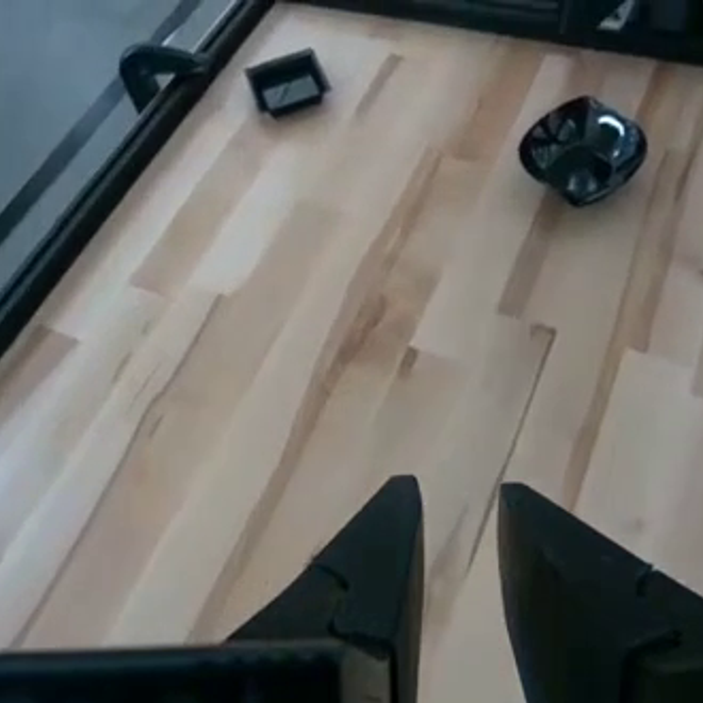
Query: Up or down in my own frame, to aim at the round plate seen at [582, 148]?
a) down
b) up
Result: b
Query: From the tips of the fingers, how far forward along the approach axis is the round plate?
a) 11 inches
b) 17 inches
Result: b
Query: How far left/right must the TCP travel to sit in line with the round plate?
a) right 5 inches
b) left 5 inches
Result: a
